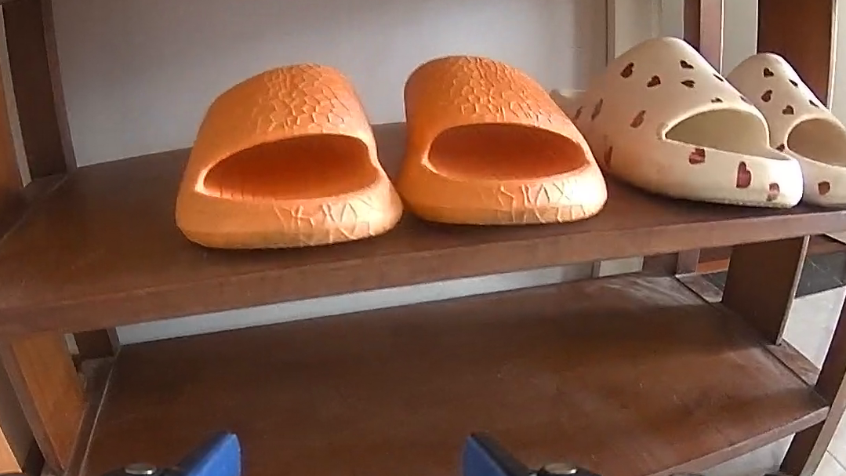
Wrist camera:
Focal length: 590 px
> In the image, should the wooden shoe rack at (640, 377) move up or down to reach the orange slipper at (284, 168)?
up
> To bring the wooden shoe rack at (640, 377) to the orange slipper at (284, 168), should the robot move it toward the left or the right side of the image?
left
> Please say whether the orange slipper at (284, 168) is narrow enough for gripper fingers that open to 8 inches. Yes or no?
yes
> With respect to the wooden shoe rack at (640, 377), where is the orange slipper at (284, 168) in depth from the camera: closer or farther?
closer
